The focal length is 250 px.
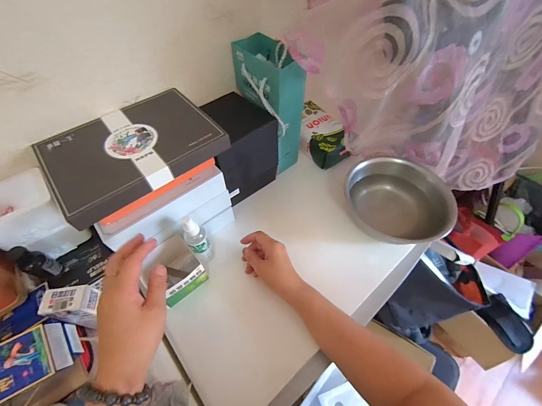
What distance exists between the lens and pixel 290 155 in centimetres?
58.9

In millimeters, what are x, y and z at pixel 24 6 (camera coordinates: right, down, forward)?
(-281, -225, 287)

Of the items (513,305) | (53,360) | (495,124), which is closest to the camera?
(53,360)

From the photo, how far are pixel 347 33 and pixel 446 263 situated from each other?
882 millimetres

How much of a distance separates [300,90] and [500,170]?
0.629 m

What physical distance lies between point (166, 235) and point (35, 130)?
232mm

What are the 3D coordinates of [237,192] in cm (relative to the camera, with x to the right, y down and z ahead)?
(-7.1, -2.2, 53.1)

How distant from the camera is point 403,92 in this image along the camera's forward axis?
36.8 centimetres

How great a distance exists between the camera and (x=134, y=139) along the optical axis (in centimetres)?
37.1

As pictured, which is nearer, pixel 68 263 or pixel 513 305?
pixel 68 263

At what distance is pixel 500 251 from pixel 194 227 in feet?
4.607

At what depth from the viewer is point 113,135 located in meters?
0.373

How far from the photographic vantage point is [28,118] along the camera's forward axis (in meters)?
0.341

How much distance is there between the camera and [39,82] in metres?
0.326

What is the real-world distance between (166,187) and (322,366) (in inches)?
15.33

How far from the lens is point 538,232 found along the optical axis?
1059 mm

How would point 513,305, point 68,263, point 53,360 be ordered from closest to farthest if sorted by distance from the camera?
point 53,360 < point 68,263 < point 513,305

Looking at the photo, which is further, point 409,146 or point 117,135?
point 409,146

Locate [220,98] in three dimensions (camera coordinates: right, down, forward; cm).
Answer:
(-10.2, -21.4, 51.4)

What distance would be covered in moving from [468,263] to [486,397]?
870 mm

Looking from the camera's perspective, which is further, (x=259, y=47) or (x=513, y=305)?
(x=513, y=305)

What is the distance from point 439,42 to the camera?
0.315 m

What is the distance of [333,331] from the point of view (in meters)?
0.368
